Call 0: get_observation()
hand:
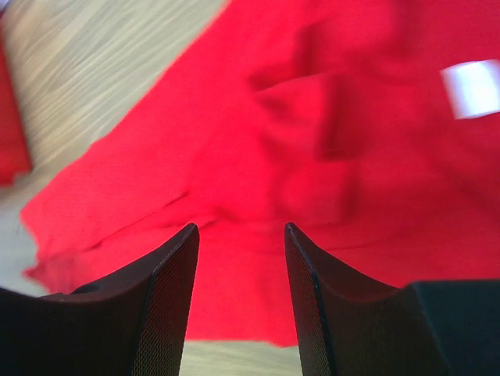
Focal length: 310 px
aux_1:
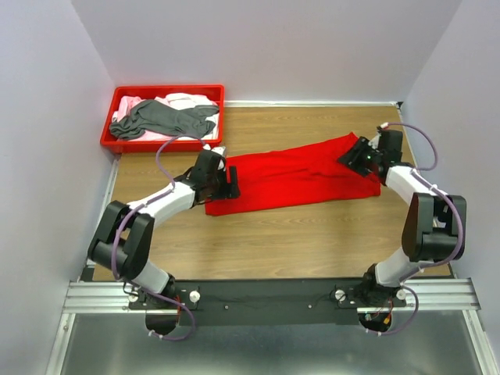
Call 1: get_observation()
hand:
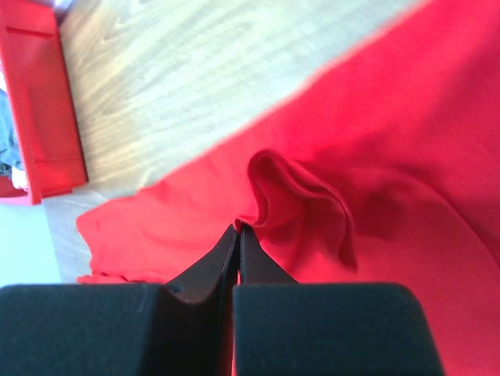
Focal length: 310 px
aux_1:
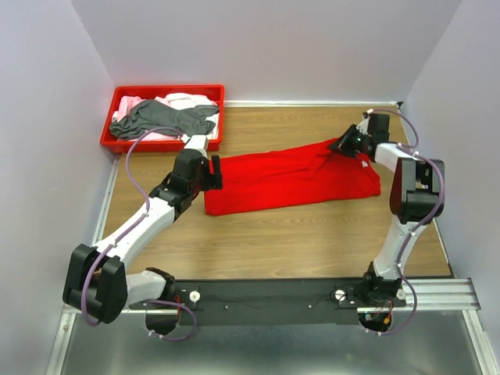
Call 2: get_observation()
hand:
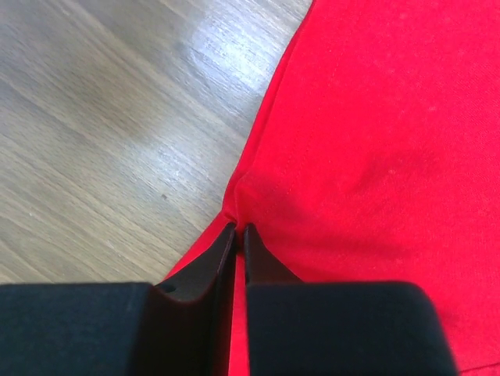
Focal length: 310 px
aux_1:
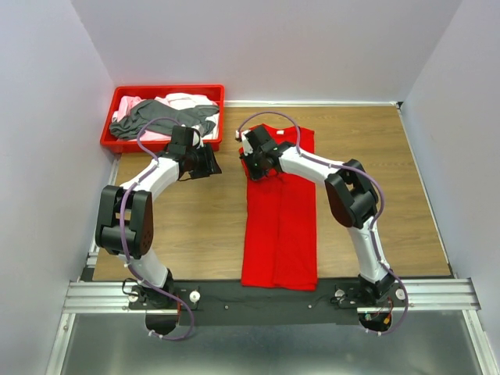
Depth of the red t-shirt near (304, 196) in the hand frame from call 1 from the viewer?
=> I'd say 0.172 meters.
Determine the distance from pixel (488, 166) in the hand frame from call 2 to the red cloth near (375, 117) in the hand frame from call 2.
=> Close to 0.056 meters.
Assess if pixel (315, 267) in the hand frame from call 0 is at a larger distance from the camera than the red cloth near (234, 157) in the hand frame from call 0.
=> No.
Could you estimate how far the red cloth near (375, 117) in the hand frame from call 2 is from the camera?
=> Roughly 0.137 meters from the viewpoint.
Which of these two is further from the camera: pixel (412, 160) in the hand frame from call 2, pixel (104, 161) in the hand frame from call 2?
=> Pixel (104, 161) in the hand frame from call 2.
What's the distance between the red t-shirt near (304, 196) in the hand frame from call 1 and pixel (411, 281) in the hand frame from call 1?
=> Approximately 0.067 meters.
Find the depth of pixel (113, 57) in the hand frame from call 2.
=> Close to 0.150 meters.
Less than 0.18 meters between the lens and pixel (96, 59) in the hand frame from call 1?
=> No.
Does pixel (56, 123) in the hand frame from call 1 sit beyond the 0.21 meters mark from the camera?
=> Yes.
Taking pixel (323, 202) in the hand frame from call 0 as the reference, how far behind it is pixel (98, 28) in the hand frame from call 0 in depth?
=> Pixel (98, 28) in the hand frame from call 0 sits 0.120 meters further back.
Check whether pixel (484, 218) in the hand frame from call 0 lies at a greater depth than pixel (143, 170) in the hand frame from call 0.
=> No.
